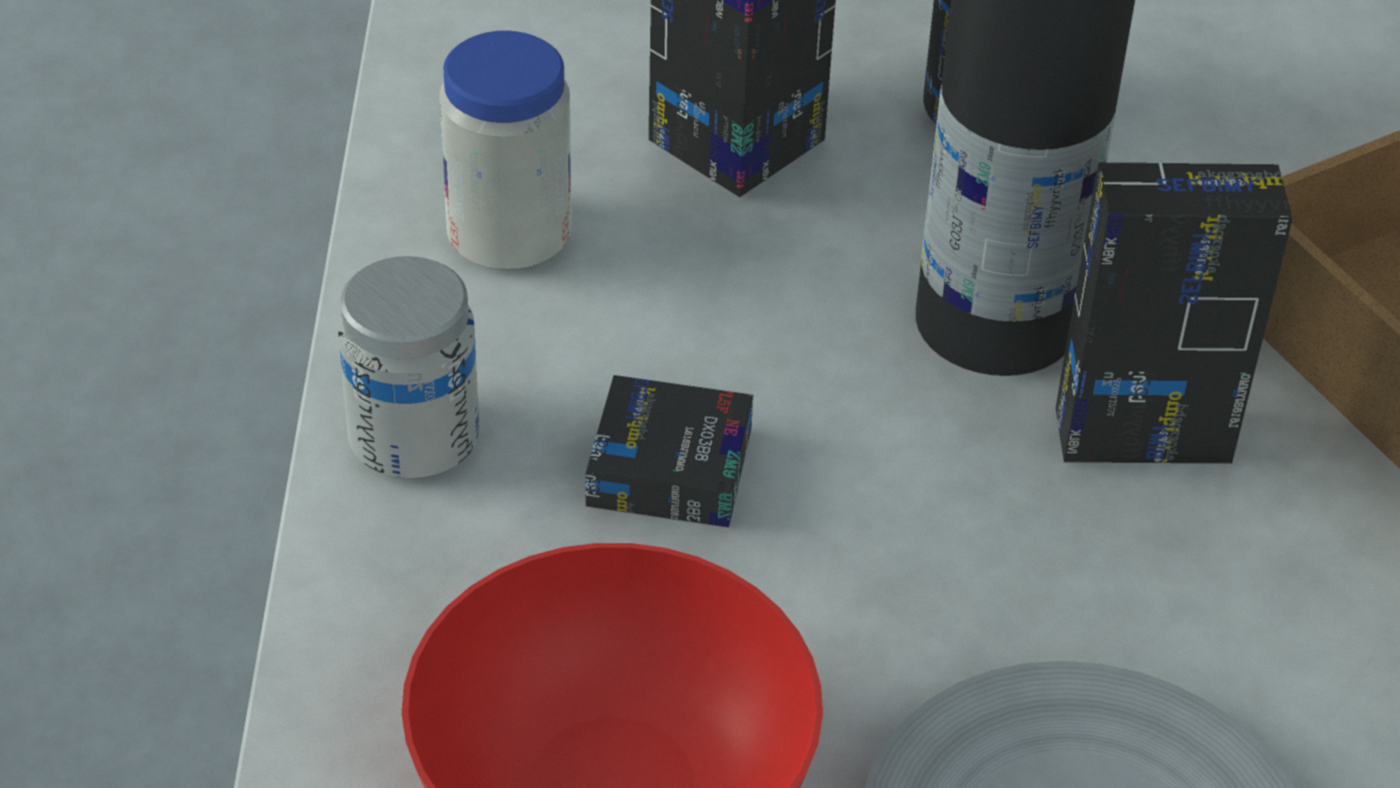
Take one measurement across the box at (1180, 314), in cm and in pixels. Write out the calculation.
Physical size ≈ 9.3 cm
Opposite edges: (1075, 296), (1264, 329)
Apparent size = √((1264 − 1075)² + (329 − 296)²) = 192 px
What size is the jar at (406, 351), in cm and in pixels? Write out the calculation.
Physical size ≈ 11.2 cm
Opposite edges: (402, 256), (413, 477)
Apparent size = √((413 − 402)² + (477 − 256)²) = 221 px
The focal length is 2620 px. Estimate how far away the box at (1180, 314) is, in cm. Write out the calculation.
Depth = focal length × physical size / apparent size = 2620 × 9.3 / 192 = 126.9 cm
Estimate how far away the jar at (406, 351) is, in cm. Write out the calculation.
Depth = focal length × physical size / apparent size = 2620 × 11.2 / 221 = 132.8 cm
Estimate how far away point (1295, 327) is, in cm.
138.6
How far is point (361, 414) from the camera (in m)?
1.297
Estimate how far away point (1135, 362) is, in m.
1.295
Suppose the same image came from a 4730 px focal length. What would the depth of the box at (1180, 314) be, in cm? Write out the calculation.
Depth = focal length × physical size / apparent size = 4730 × 9.3 / 192 = 229.1 cm
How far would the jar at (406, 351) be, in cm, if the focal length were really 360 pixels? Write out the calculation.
Depth = focal length × physical size / apparent size = 360 × 11.2 / 221 = 18.2 cm
